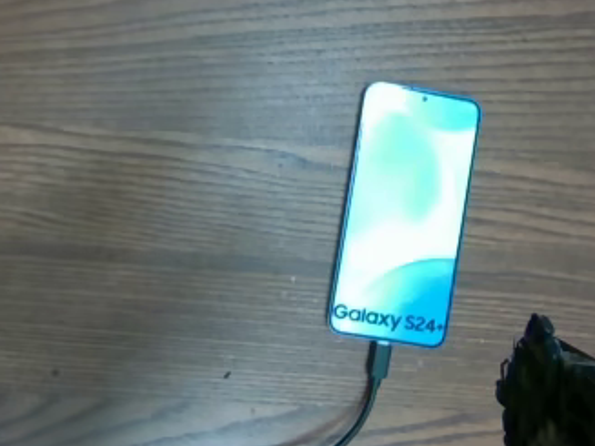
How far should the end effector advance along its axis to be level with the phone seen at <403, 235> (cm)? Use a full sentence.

The phone seen at <403, 235> lies ahead of the gripper tips, along the gripper axis, by 24 cm.

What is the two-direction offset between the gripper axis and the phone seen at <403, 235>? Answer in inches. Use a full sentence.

To line the gripper up with the phone seen at <403, 235> in its own frame, it should move 4 in to the right and 5 in down.

